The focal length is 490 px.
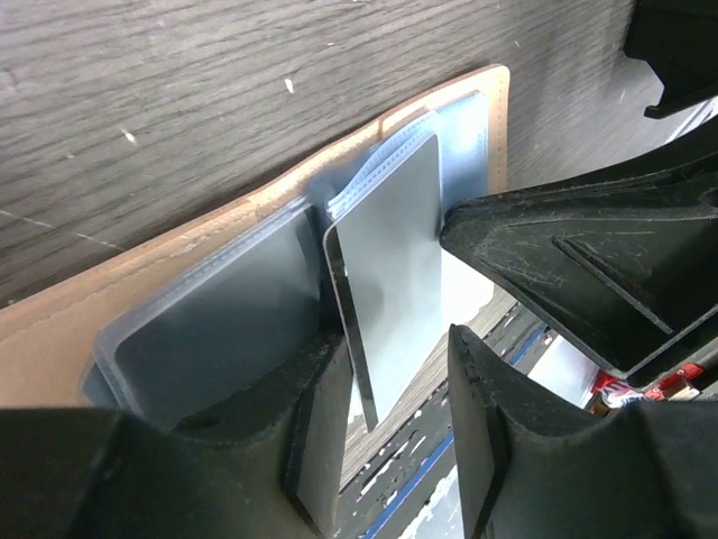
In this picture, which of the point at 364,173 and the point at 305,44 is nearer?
the point at 305,44

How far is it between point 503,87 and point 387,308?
85 mm

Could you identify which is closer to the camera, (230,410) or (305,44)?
(230,410)

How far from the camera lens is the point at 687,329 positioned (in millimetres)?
139

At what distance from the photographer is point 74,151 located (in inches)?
3.16

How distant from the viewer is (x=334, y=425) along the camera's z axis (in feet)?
0.380

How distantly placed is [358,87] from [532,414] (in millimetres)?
85

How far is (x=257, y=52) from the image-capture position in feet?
0.313

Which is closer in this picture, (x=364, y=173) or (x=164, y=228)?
(x=164, y=228)

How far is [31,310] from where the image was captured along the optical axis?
0.279 ft

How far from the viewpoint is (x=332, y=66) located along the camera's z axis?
0.361 feet

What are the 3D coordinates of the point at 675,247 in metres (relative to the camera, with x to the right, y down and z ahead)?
(0.097, -0.007, 0.140)

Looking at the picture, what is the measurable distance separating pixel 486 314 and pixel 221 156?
0.187 meters

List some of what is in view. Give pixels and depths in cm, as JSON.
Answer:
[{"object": "holder", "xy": [155, 270], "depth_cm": 9.7}]

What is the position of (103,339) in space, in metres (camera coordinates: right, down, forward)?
(-0.047, 0.013, 0.094)

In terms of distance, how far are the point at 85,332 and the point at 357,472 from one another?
0.155 metres

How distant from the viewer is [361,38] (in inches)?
4.43

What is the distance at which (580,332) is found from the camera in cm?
16.0
